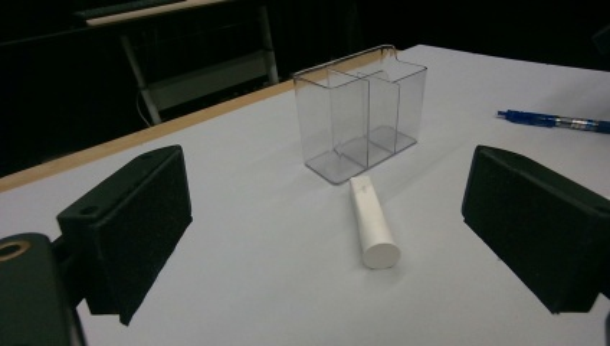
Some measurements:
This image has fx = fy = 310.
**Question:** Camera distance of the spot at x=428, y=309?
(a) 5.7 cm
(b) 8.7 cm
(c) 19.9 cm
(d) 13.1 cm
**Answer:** c

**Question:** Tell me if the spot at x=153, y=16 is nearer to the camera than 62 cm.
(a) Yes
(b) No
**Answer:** b

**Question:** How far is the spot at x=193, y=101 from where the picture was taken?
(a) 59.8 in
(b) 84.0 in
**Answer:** b

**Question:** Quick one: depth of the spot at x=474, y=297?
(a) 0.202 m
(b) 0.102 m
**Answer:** a

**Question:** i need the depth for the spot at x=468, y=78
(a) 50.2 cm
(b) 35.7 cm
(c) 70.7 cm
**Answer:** a

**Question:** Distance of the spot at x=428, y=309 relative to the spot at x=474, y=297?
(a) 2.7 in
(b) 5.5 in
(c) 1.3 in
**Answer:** c

